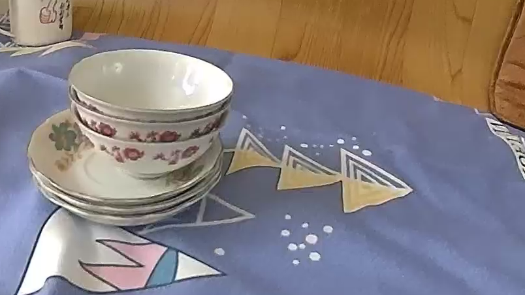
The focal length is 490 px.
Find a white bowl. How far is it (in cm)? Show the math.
Location: (149, 85)
Edge pixels: (68, 78), (232, 92)
Span in the image = sqrt((232 - 68)^2 + (92 - 78)^2) = 165 px
Real span: about 9.1 cm
Depth = focal length * real span / span in the image = 490 * 9.1 / 165 = 27.0 cm
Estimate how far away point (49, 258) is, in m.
0.238
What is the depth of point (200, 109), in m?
0.239
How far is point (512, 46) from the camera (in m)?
0.533
